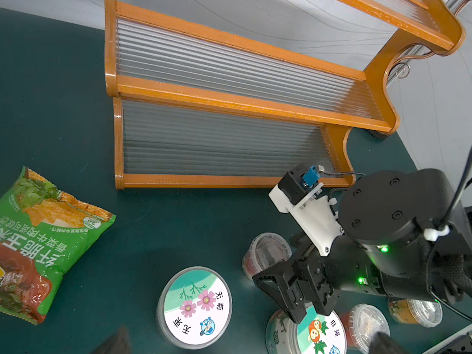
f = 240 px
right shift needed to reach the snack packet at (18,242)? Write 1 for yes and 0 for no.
0
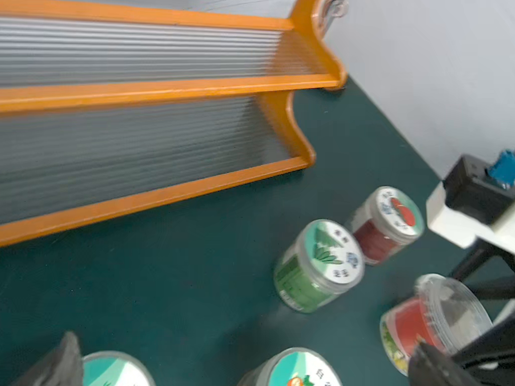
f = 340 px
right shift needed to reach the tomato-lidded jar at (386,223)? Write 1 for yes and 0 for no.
1
